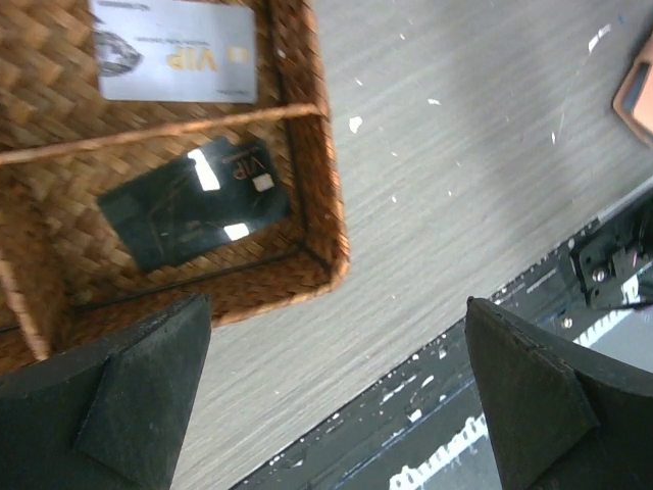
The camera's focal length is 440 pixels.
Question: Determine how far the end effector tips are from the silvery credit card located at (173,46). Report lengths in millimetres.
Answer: 190 millimetres

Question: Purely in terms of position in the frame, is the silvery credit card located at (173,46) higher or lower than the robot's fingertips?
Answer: higher

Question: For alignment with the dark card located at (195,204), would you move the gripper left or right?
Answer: left

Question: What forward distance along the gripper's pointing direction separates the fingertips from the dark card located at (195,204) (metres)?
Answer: 0.114 metres

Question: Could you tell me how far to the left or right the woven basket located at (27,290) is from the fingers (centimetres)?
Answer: 13.8 centimetres to the left

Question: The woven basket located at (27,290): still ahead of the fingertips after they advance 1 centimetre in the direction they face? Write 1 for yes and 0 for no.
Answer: 1

